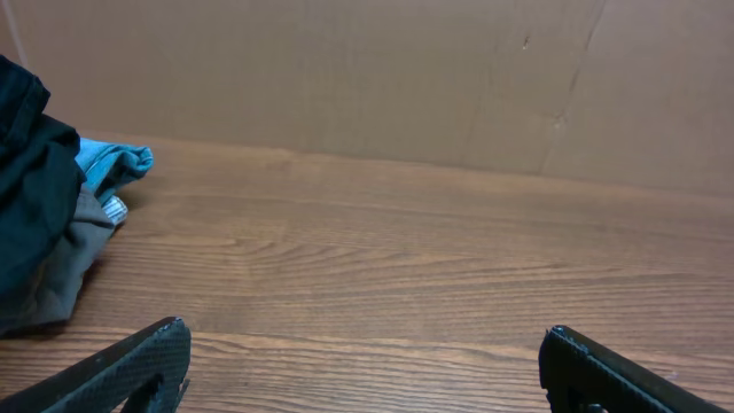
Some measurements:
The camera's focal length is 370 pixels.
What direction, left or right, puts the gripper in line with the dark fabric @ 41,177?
Hmm, left.
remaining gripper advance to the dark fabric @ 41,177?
I'd say 15.3cm.
